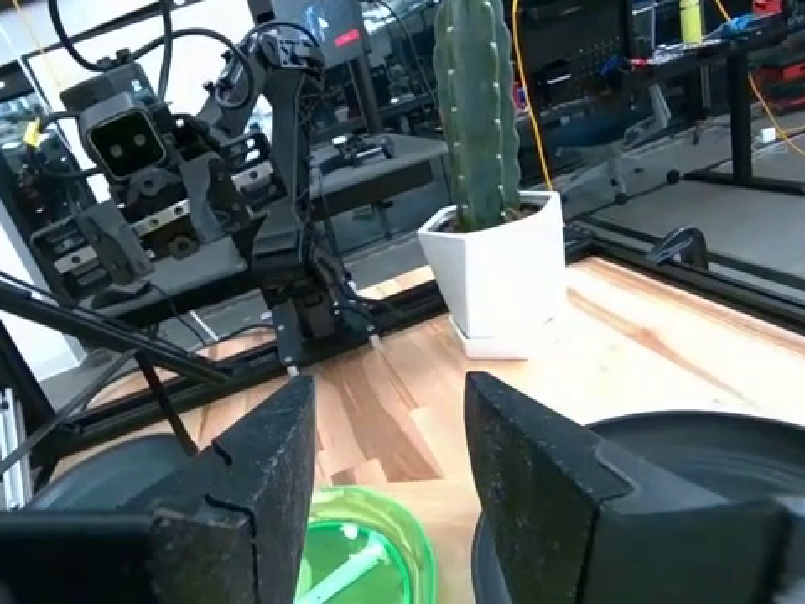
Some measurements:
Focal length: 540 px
Specify the displacement of the fingertips to the black plate seen at (753, 458), resolved along the gripper's left-right, up-down and forward-back axes. Use m.
Right 0.206 meters, then down 0.121 meters, then forward 0.139 meters.
How far is it, along the gripper's heading, from the fingertips to the translucent green plate seen at (369, 559) in m?
0.151 meters.
Should the arm shift up or down, in the image from its camera, to be aimed at the translucent green plate seen at (369, 559)?
Down.
